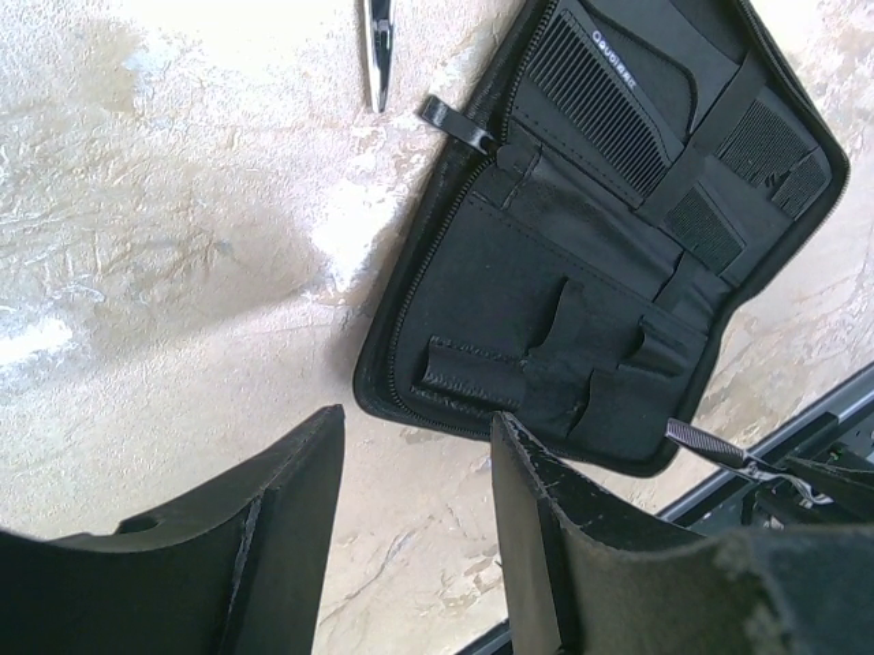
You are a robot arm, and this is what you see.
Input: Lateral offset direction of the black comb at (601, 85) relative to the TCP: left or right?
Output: Right.
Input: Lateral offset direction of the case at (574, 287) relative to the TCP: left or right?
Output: Right.
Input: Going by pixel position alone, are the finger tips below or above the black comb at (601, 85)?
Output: In the picture, the finger tips are below the black comb at (601, 85).
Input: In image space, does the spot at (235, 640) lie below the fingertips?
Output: Yes.
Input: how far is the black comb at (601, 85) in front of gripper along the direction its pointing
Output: I'd say 125 mm.
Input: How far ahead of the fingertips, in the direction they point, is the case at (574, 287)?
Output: 96 mm in the pointing direction.
